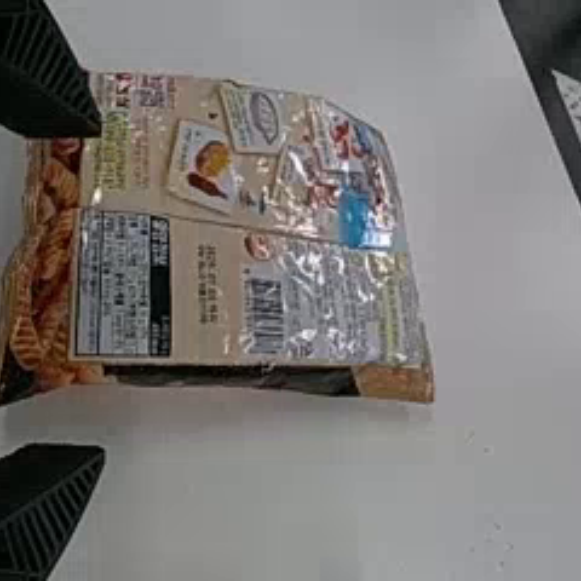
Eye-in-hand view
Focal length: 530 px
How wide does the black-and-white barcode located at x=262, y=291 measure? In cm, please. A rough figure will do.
2 cm
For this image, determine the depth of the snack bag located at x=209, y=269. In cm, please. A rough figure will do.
22 cm
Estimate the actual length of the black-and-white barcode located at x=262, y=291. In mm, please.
34 mm
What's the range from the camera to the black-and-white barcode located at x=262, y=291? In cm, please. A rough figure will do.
23 cm
